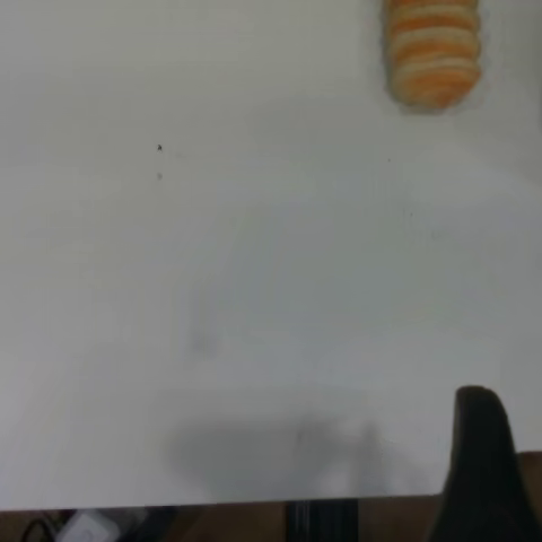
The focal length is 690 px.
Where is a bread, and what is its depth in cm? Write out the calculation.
Location: (431, 51)
Opposite edges: (384, 55), (480, 55)
Span in the image = 480 - 384 = 96 px
Real span ~ 6.6 cm
Distance from the camera = focal length * real span / span in the image = 690 * 6.6 / 96 = 47.4 cm
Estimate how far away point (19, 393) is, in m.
0.429
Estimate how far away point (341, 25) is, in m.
0.494
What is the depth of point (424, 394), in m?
0.450
